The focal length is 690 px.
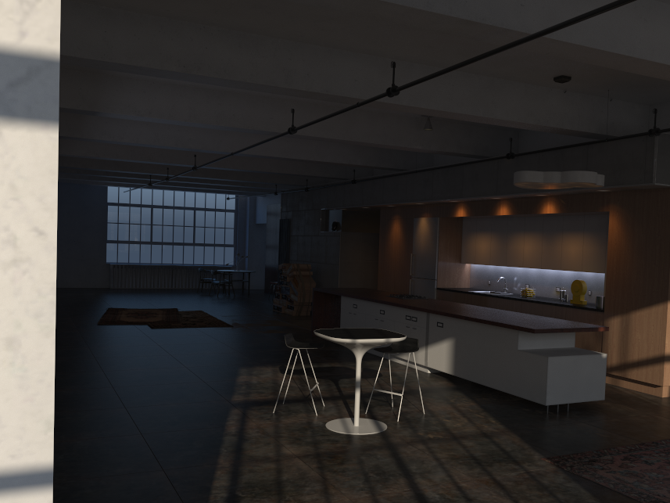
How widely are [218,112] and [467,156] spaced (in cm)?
448

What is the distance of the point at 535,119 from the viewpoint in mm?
8840

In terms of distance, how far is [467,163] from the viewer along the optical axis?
11.8 metres

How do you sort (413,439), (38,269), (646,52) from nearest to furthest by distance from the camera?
(38,269) → (646,52) → (413,439)

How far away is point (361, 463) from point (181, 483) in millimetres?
1471

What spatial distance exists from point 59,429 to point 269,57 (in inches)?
166

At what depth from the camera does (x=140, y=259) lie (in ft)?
83.6

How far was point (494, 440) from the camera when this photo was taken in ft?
21.3

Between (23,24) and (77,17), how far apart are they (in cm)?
603

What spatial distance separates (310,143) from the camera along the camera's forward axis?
1382cm

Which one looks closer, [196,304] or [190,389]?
[190,389]

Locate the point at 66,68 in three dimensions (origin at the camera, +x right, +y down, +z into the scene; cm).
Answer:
(-345, -235, 931)

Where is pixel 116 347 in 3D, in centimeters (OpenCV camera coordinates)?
(-357, 159, 1161)

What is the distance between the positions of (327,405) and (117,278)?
734 inches

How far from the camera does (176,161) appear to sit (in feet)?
51.3

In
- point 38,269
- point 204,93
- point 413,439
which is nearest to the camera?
point 38,269

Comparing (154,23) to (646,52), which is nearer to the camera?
(646,52)

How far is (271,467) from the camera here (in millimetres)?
5616

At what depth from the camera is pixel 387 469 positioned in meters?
5.60

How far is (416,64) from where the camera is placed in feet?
26.6

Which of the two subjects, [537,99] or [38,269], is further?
[537,99]

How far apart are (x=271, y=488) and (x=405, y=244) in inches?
398

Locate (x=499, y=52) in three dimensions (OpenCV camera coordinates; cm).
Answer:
(123, -150, 519)
